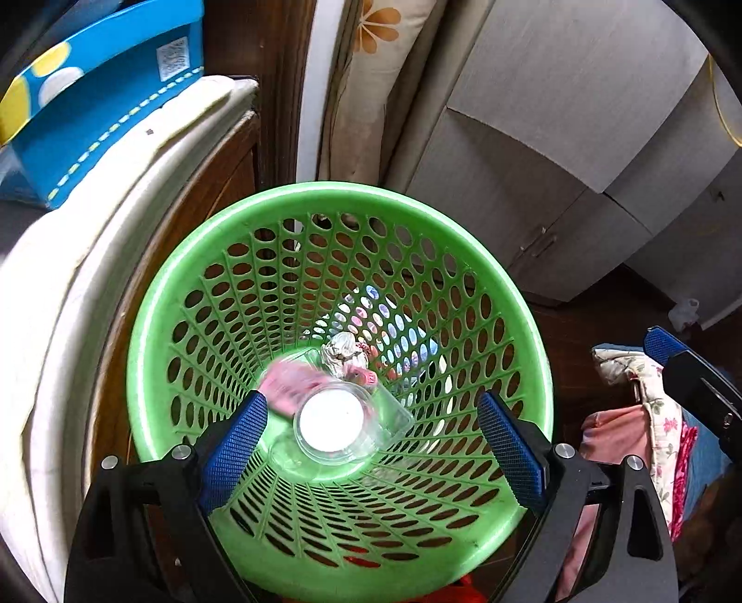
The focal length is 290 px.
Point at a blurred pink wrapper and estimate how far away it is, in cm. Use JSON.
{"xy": [290, 383], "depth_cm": 33.8}
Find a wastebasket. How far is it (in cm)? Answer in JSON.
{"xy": [153, 334], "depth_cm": 11.4}
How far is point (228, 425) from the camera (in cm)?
8.4
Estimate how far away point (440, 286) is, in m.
0.262
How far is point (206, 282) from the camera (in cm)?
16.0
